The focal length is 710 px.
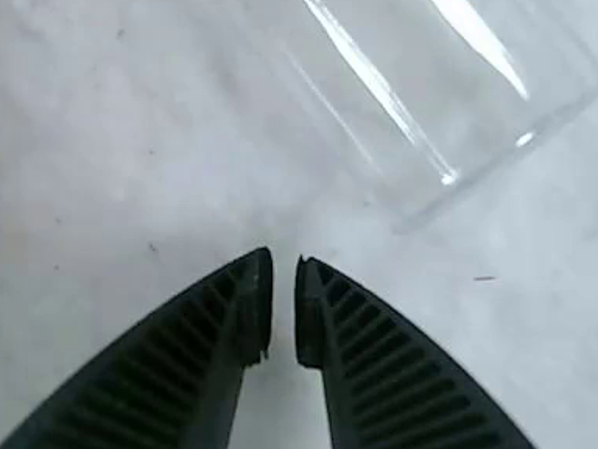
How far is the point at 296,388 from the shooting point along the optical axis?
163 millimetres

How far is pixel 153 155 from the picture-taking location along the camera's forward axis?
16.1 centimetres

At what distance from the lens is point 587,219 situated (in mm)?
159

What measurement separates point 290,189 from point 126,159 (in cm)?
3.8

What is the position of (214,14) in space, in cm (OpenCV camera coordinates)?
(-1.9, -4.8, 16.1)

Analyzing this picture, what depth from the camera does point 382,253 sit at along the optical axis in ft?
0.528

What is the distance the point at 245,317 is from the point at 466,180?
63mm

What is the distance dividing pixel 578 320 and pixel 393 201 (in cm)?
4.9

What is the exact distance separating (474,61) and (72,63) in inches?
3.60

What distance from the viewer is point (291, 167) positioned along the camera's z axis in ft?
0.526

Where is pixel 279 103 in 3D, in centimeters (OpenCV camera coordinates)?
(-0.4, -2.8, 16.0)

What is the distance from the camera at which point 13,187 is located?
6.41 inches

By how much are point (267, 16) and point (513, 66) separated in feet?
0.185

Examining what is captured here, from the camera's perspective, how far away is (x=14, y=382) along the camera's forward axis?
0.163 m

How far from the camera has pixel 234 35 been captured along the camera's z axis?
161 millimetres

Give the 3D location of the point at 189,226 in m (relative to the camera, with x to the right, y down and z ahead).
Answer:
(-0.025, 0.001, 0.158)

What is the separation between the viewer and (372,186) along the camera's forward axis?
0.156 meters
